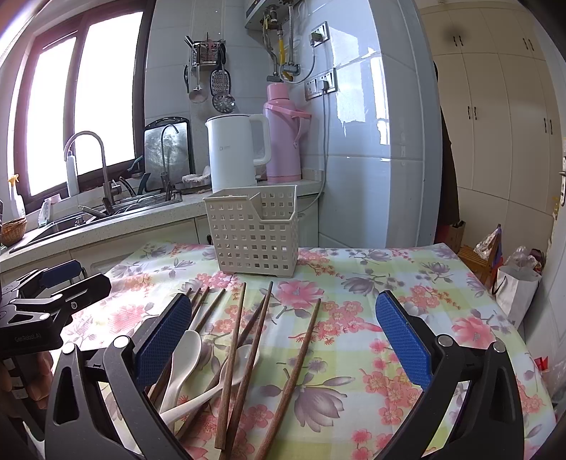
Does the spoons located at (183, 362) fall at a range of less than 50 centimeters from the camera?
Yes
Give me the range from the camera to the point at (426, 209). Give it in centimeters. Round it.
Approx. 63 centimeters
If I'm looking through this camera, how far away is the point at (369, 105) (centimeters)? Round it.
Approx. 51 centimeters
